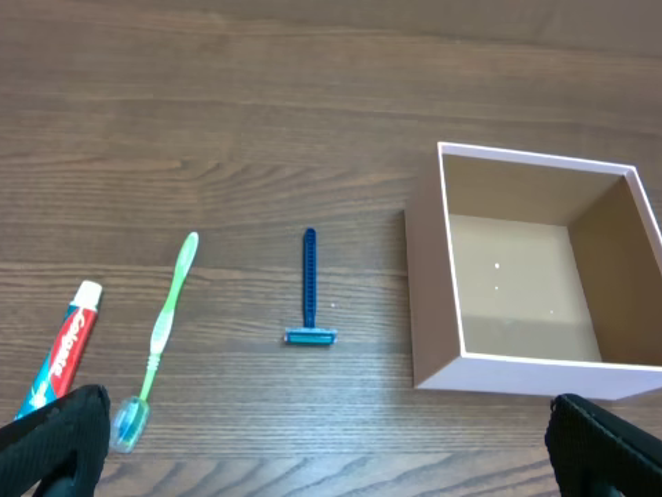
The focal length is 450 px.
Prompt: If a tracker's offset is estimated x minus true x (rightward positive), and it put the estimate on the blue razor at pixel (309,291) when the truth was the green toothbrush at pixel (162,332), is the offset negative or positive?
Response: positive

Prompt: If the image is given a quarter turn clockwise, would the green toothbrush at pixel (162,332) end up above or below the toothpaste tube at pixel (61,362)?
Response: below

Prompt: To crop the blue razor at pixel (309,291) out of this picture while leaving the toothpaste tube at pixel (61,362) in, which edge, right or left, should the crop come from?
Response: right

